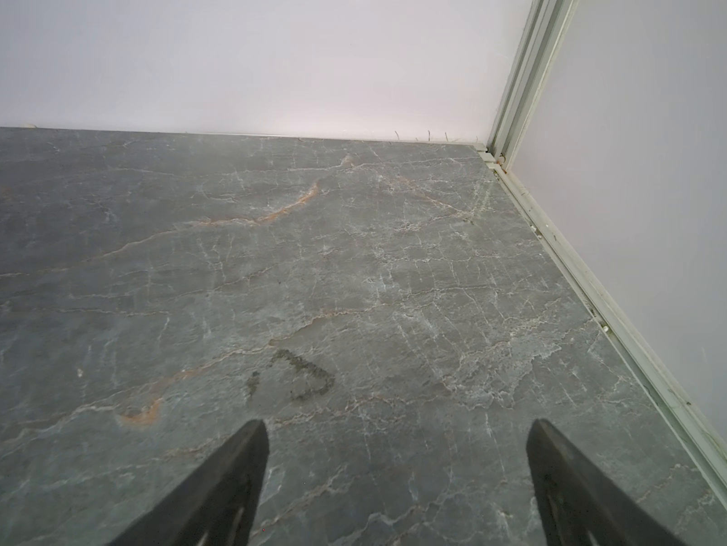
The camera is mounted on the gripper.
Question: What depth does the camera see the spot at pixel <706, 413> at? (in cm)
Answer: About 20.3 cm.

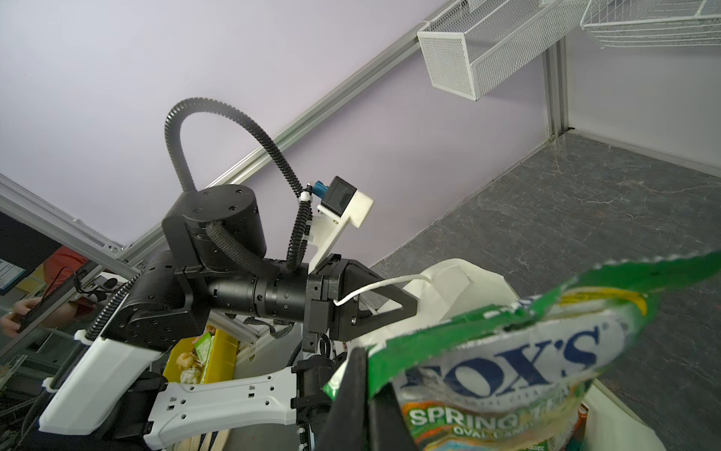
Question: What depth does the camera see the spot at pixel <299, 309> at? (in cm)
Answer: About 23.8 cm.

